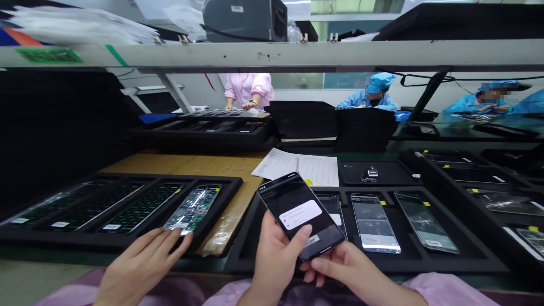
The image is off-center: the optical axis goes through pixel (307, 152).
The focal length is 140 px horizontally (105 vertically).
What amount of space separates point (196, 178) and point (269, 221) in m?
0.374

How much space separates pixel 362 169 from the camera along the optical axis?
49.8cm

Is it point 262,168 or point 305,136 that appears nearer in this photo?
point 262,168

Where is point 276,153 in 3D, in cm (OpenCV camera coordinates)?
(-13.6, 0.3, 59.8)

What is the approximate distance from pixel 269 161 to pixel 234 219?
0.883 ft

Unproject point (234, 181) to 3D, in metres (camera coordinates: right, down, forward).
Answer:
(-0.219, 0.112, 0.405)

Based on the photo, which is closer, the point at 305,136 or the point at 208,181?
the point at 208,181

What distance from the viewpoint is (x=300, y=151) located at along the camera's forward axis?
24.53 inches

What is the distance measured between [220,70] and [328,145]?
0.895 m

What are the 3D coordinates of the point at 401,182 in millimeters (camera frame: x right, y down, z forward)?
(310, 125, 443)

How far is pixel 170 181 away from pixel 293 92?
58.39 inches

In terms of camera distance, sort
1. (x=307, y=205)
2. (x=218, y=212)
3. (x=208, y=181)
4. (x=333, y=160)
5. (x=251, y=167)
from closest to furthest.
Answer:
1. (x=307, y=205)
2. (x=218, y=212)
3. (x=208, y=181)
4. (x=251, y=167)
5. (x=333, y=160)

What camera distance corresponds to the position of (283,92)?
1.488 m

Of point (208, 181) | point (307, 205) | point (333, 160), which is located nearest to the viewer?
point (307, 205)

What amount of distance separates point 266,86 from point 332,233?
1338mm

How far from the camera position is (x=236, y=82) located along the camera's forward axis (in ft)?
4.010

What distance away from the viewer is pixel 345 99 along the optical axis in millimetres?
1433

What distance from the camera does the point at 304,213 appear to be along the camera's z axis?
213 mm

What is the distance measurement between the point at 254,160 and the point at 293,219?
1.327ft

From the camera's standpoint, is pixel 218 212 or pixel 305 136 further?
pixel 305 136

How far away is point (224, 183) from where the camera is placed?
0.404 meters

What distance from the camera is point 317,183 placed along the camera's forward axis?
17.89 inches

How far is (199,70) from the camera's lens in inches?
32.71
